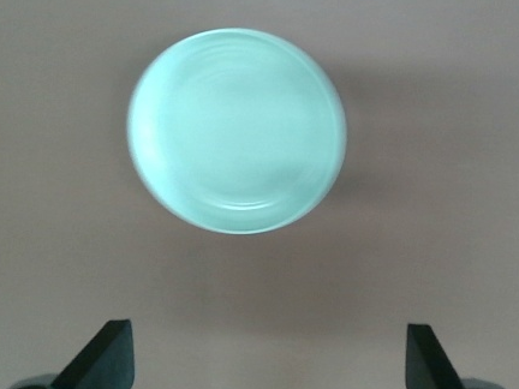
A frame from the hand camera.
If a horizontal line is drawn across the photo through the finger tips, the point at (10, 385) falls below it.
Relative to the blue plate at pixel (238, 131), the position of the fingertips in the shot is lower.
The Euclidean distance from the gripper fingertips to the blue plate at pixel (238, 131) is 12.1 inches.
